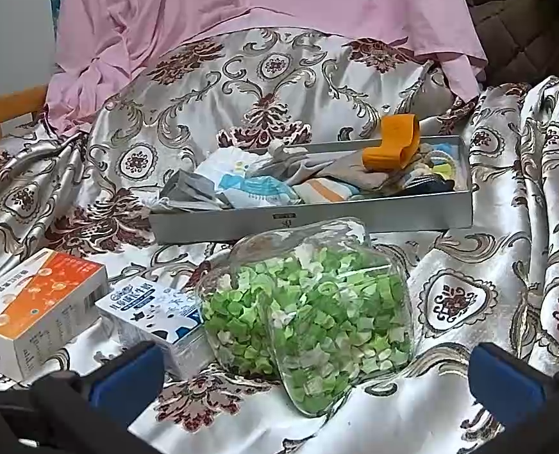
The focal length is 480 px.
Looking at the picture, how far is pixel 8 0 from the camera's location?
4.216 ft

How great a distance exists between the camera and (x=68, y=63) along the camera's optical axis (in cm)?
121.6

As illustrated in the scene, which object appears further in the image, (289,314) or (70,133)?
(70,133)

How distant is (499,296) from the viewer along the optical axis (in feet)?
0.959

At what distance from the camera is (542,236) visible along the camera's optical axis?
13.79 inches

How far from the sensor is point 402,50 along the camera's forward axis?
908 millimetres

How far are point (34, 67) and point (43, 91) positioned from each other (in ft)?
1.479

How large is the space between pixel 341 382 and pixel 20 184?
0.508m

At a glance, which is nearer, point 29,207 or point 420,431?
point 420,431

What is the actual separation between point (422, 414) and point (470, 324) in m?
0.080

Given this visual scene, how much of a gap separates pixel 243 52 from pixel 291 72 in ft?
0.419

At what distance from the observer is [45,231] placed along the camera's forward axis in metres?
0.506

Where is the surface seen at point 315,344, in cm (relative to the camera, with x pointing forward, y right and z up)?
(27.1, 2.1, -6.9)

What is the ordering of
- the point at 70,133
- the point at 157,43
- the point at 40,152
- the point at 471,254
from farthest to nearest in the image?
the point at 157,43
the point at 70,133
the point at 40,152
the point at 471,254

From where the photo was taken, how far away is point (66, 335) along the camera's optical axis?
345 mm

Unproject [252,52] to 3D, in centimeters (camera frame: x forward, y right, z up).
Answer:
(83.5, -5.4, 32.1)

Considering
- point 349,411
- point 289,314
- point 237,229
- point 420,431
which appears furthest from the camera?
point 237,229

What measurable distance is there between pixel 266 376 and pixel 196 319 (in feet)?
0.210

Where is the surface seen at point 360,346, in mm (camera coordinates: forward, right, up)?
(282, 49, -73)

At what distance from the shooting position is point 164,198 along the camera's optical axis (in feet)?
1.651

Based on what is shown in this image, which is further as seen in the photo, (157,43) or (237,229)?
(157,43)

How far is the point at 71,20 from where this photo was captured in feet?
3.910

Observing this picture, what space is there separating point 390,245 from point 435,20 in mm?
562
